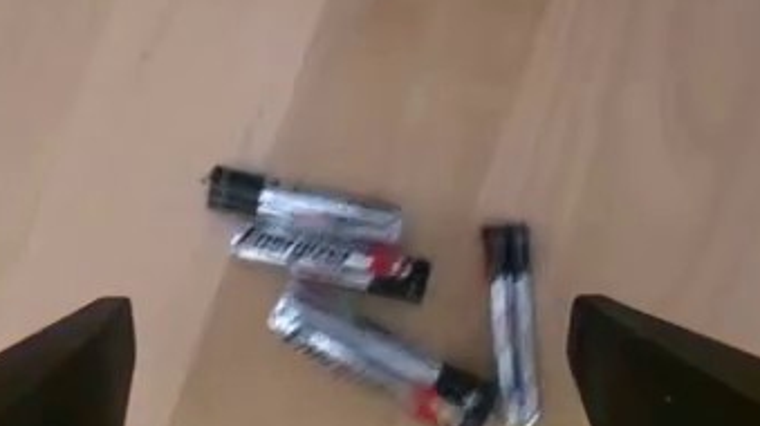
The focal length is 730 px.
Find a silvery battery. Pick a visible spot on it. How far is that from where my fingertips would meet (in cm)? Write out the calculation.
Where the fingertips would meet: at (367, 334), depth ≈ 11.0 cm
Silvery battery: at (445, 397), depth ≈ 15.0 cm
Ahead = object depth - fingertip depth = 15.0 - 11.0 = 4.0 cm
Right of the fingertips ≈ 2.0 cm
Down from the fingertips ≈ 2.0 cm
Distance = sqrt(ahead^2 + right^2 + down^2) = sqrt(4.0^2 + 2.0^2 + 2.0^2) = 4.9 cm
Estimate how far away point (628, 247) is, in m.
0.157
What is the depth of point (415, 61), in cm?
16.2
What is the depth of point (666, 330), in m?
0.093
